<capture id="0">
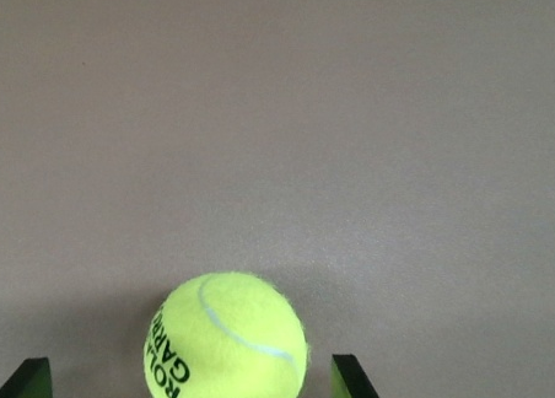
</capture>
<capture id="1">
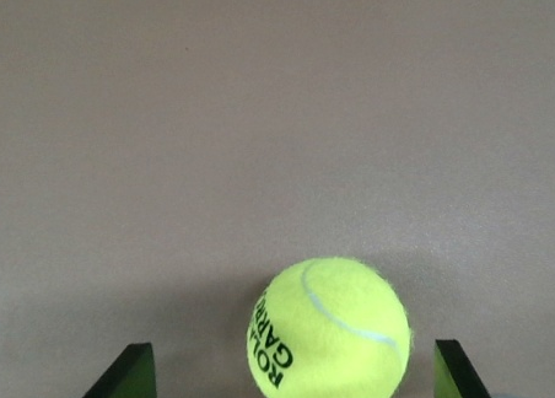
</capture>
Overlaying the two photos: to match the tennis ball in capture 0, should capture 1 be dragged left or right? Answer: left
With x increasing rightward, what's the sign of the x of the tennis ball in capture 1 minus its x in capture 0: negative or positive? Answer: positive
